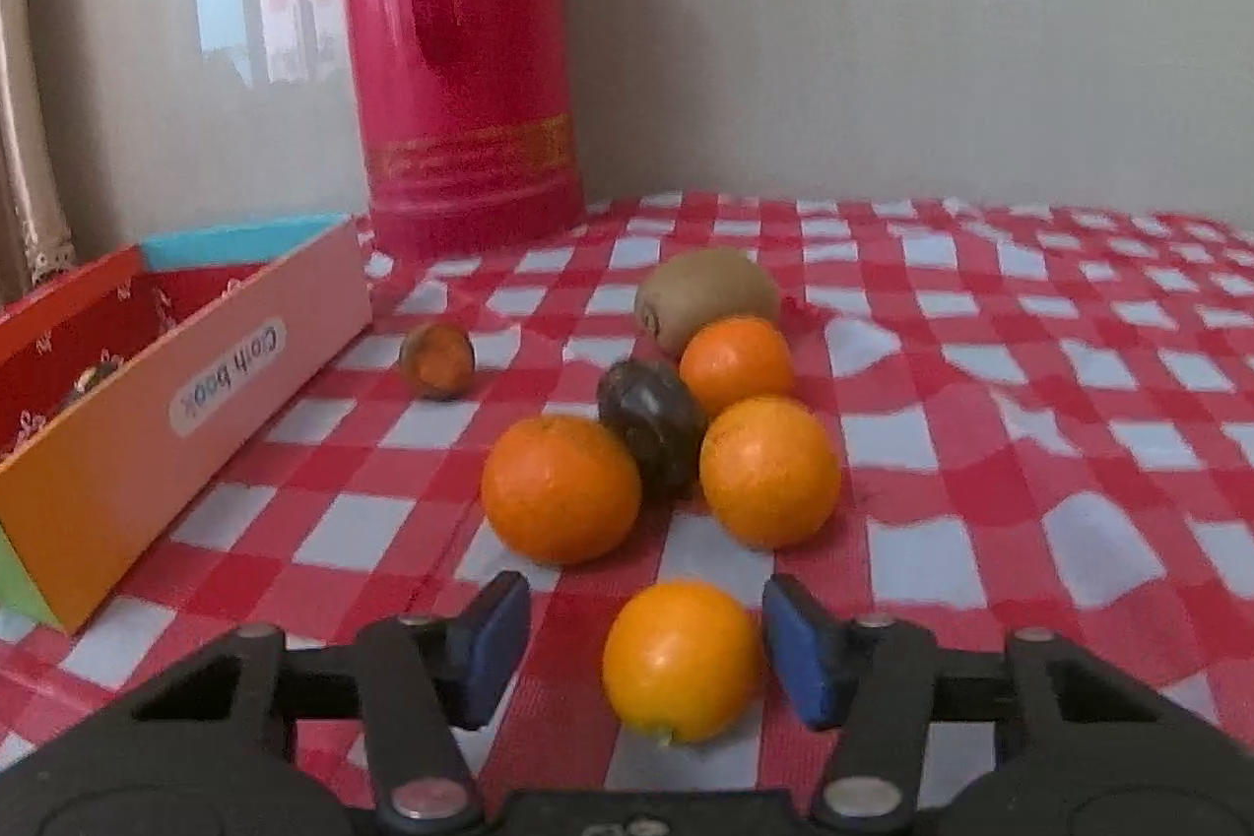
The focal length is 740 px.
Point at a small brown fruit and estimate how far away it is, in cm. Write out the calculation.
Position in the image: (437, 360)
Endpoints: (436, 321), (436, 400)
Span in the image = 400 - 321 = 79 px
Actual span ≈ 3.0 cm
Distance from the camera = focal length · actual span / span in the image = 740 · 3.0 / 79 = 28.1 cm
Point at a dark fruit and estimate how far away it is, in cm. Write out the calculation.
Position in the image: (651, 421)
Endpoints: (619, 361), (692, 486)
Span in the image = √((692 - 619)² + (486 - 361)²) = 145 px
Actual span ≈ 4.1 cm
Distance from the camera = focal length · actual span / span in the image = 740 · 4.1 / 145 = 20.9 cm
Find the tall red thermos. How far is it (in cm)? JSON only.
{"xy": [462, 3], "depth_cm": 36.2}
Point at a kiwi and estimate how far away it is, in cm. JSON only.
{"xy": [705, 296], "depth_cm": 27.3}
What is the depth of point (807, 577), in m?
0.183
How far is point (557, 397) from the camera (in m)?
0.277
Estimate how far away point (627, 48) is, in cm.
50.3
